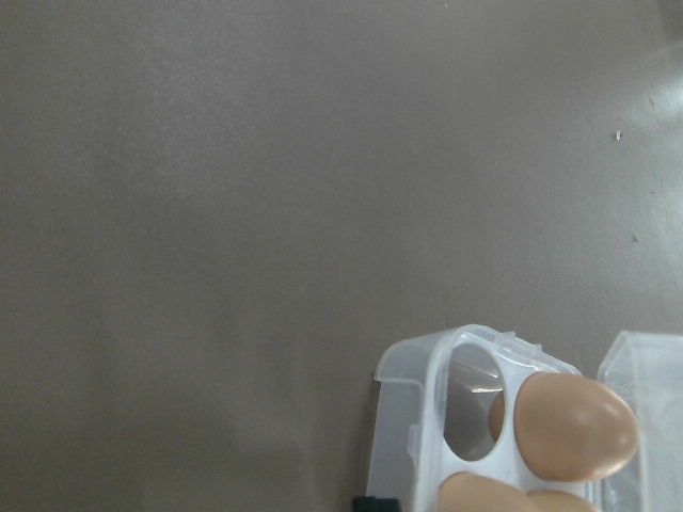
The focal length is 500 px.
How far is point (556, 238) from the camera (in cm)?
31.5
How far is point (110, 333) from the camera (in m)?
0.143
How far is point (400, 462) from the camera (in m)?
0.172
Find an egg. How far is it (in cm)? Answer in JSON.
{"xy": [574, 429], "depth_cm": 18.6}
